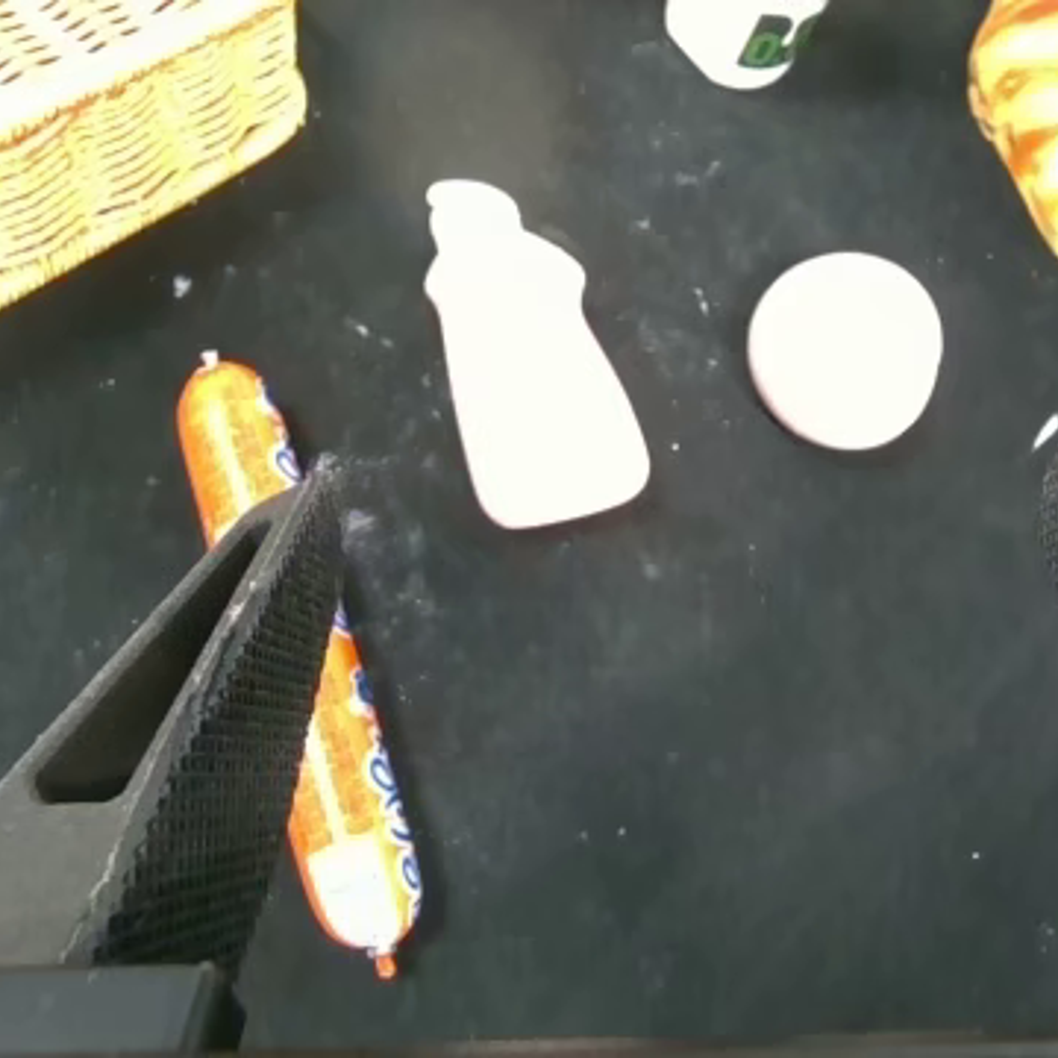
If you stood opposite the camera facing the lens, which side is the pale round bun on, left or right?
left
In Hebrew reading order, which of the pink bottle at (x=533, y=371) or the sausage would be read last?
the sausage
If this photo were mirrored left-to-right, would the pink bottle at (x=533, y=371) then appear to the left of the pale round bun?
no
Which side of the image, left or right, is farther from the sausage?
right
